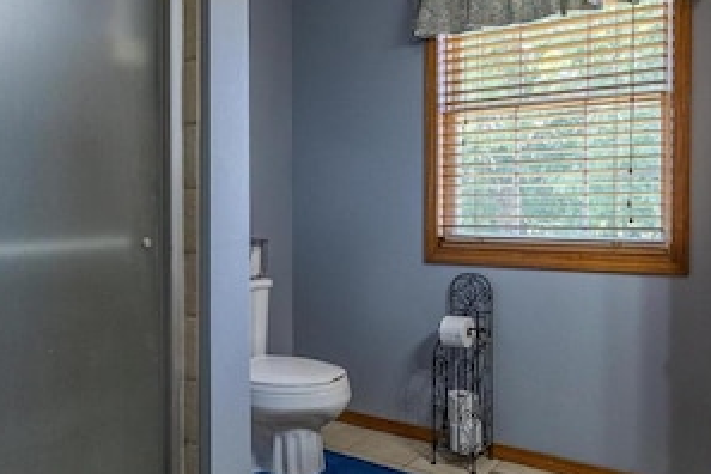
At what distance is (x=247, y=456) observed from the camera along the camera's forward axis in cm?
167

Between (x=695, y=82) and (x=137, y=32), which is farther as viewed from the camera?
(x=695, y=82)

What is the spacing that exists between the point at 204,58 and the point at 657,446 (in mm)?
2107

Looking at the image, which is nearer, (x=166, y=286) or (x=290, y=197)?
(x=166, y=286)

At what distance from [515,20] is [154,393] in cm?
197

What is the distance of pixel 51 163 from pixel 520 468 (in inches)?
86.0

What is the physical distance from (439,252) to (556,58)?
0.96m

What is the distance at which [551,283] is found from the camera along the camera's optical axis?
2.58 m

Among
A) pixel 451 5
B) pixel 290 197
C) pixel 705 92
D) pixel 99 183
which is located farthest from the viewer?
pixel 290 197

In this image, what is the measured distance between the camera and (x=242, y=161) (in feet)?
5.32

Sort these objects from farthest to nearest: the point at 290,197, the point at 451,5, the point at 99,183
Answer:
the point at 290,197, the point at 451,5, the point at 99,183

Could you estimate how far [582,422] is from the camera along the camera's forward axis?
8.30ft

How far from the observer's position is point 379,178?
9.81ft

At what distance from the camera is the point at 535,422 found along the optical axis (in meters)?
2.64

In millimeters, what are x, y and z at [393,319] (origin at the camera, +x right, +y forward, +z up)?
(178, 2996, -384)

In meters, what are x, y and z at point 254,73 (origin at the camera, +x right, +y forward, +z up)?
(-0.49, 3.03, 0.81)

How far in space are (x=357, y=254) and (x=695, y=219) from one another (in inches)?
57.6

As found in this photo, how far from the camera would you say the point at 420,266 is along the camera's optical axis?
9.54 feet

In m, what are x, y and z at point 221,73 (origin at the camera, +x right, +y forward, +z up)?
(-0.33, 1.53, 0.41)

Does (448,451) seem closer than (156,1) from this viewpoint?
No

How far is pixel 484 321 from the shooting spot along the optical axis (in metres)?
2.73

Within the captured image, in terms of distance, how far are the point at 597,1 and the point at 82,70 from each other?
6.12 feet

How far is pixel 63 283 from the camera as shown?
4.41ft
